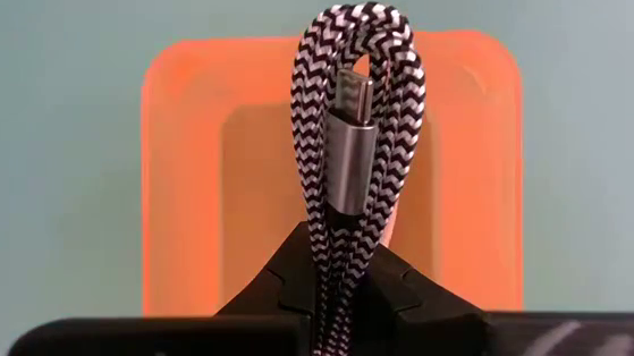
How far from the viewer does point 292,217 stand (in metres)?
0.173

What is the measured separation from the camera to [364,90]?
64mm

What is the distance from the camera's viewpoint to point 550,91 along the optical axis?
17.0 cm

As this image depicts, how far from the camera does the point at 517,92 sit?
170 mm

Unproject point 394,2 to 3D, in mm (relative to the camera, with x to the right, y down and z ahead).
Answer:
(36, -81, 171)

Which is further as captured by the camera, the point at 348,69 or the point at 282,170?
the point at 282,170

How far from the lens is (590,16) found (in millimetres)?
169

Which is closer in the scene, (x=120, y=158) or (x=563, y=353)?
(x=563, y=353)

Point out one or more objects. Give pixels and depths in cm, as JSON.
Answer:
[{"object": "metal plug", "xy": [353, 147], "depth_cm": 6.6}]

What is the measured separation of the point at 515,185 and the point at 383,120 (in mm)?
132

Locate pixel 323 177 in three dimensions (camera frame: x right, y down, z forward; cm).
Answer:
(0.1, 0.0, 7.2)

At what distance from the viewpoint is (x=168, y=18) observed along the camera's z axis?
0.570ft

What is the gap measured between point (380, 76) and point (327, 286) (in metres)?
0.042

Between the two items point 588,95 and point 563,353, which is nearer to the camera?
point 563,353

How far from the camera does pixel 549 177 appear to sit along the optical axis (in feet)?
0.559

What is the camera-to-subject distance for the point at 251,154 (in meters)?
0.173

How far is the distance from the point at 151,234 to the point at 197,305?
0.042 meters
